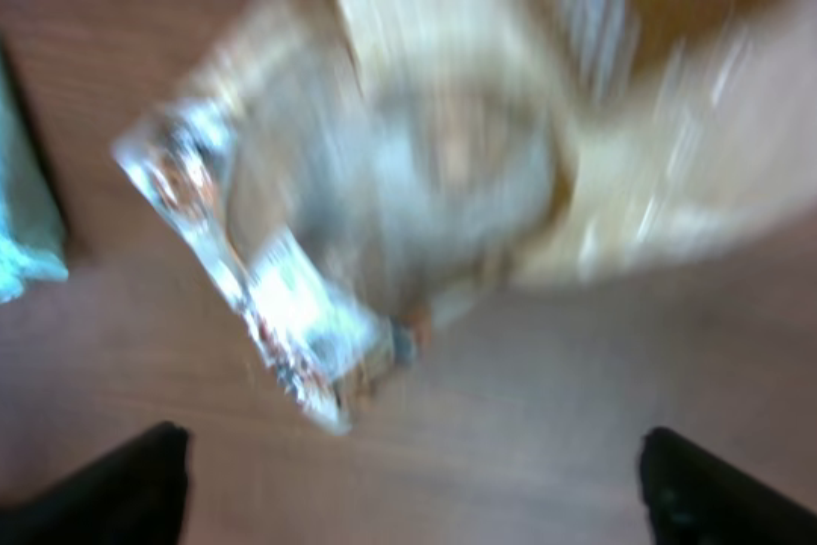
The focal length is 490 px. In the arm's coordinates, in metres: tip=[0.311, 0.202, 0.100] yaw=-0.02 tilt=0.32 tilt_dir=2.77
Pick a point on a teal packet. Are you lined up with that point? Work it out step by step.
Teal packet: at (5, 233)
Spot straight below the gripper: (511, 274)
Gap right in the picture ≈ -0.237 m
Gap up in the picture ≈ 0.006 m
Picture right, in the arm's axes = (cos(yaw), sin(yaw)) = (cos(-0.02), sin(-0.02)) = (1.000, -0.020)
Picture up, in the arm's axes = (-sin(yaw), cos(yaw)) = (0.020, 1.000)
Move = gap right × picture right + gap up × picture up = -0.237 × (1.000, -0.020) + 0.006 × (0.020, 1.000) = (-0.237, 0.011) m
Goal = tip + move = (0.311, 0.202) + (-0.237, 0.011) = (0.074, 0.213) m
Distance to move = √((-0.237)² + 0.011²) = 0.237 m
Lined up (within 0.02 m)? 0.237 ≥ 0.02, so no
